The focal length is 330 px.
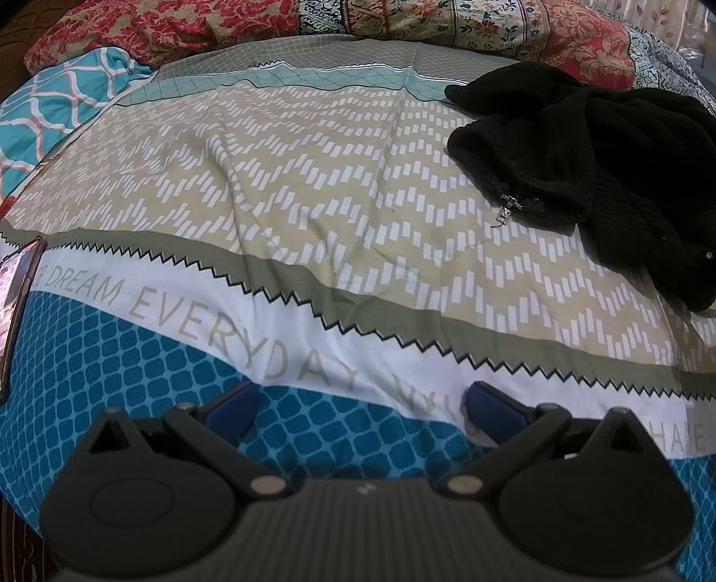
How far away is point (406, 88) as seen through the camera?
0.971ft

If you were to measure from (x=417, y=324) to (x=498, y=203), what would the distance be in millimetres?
109

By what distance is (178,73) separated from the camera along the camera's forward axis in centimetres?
39.6

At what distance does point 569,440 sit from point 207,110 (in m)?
0.376

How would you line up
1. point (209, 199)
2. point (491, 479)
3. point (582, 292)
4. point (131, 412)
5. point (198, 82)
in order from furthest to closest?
1. point (198, 82)
2. point (209, 199)
3. point (582, 292)
4. point (131, 412)
5. point (491, 479)

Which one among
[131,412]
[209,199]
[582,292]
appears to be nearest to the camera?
[131,412]

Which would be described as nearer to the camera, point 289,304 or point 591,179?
point 289,304

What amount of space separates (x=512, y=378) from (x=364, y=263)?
0.262ft

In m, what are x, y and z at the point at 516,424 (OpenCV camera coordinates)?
(0.045, 0.035, 0.089)

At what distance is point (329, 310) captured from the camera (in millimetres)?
130

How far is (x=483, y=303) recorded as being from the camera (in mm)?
139

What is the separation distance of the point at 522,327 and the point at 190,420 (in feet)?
0.428

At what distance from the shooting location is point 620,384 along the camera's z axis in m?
0.118

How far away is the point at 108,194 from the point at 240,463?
0.244m

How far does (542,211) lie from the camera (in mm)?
183

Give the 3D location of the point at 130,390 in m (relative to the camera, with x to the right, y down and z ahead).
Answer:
(-0.093, 0.032, 0.105)

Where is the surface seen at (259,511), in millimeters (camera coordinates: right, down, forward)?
(-20, 37, 50)

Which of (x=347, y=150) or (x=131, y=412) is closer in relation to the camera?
(x=131, y=412)

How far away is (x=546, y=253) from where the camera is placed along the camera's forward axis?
0.546ft

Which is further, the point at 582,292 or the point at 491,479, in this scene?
the point at 582,292

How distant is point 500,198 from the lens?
19.0 cm

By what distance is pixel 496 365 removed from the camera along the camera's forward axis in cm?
12.2

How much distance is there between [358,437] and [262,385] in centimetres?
4.0
